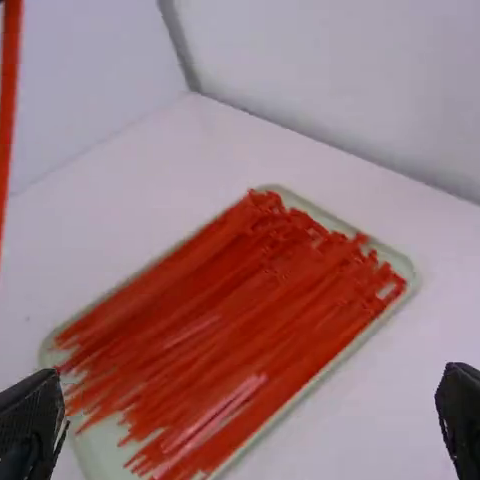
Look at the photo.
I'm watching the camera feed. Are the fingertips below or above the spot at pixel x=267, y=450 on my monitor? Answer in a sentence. The fingertips appear above the spot at pixel x=267, y=450 in the photo.
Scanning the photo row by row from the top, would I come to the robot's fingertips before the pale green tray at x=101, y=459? Yes.
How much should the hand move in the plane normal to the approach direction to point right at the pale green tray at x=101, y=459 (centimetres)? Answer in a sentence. To center the pale green tray at x=101, y=459 on the tool axis, the gripper moves 14 cm to the left and 26 cm down.
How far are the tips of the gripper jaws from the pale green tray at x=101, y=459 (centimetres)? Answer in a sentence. The distance from the fingertips to the pale green tray at x=101, y=459 is 34 cm.
